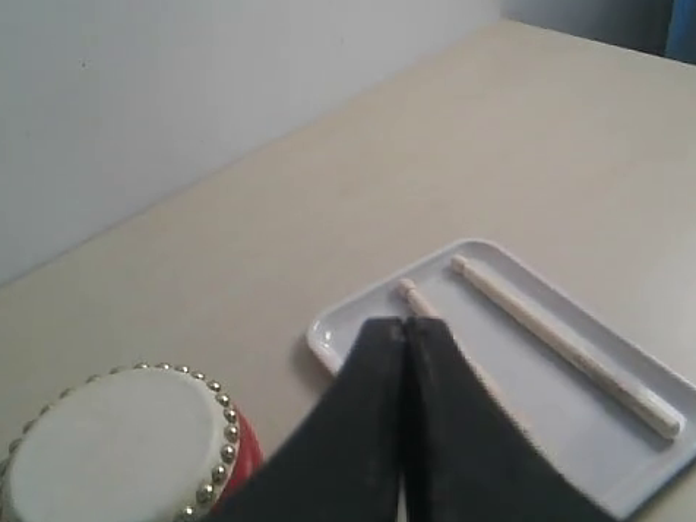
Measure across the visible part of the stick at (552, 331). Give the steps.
True size ≈ 20.5 cm
Edge pixels: (456, 255), (678, 431)
Apparent size = √((678 − 456)² + (431 − 255)²) = 283 px
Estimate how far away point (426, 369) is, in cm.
9.6
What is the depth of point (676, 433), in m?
0.440
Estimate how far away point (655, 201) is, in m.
0.640
